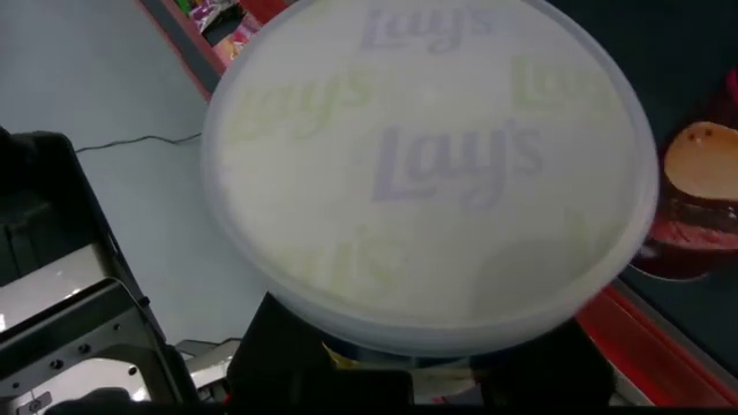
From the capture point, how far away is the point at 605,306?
0.218 meters

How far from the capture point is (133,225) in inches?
54.14

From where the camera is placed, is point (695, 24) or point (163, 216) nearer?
point (695, 24)

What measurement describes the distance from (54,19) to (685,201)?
104.69 inches

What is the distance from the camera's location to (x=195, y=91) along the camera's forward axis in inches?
63.60

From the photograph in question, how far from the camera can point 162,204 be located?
55.41 inches

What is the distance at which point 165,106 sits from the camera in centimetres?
160.7

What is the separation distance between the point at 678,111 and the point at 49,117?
7.024 ft

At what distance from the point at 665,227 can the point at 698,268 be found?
32 millimetres

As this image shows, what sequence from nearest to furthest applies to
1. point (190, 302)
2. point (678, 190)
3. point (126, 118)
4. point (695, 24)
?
1. point (678, 190)
2. point (695, 24)
3. point (190, 302)
4. point (126, 118)

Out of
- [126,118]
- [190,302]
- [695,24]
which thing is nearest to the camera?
[695,24]

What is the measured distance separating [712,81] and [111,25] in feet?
7.727

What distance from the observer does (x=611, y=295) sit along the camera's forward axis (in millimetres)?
214

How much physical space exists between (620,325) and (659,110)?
0.161m

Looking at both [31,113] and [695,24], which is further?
[31,113]

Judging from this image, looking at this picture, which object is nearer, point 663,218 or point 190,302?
point 663,218

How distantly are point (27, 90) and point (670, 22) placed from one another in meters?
2.321

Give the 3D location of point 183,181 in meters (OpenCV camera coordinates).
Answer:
(-0.697, -0.105, 1.444)

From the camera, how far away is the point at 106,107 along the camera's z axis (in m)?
1.643

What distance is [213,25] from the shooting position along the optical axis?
1.007 meters

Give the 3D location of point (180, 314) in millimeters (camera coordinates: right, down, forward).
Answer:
(-597, 338, 1214)

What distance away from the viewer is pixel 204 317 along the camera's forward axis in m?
1.200

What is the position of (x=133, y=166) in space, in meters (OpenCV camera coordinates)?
(-0.926, -0.169, 1.498)
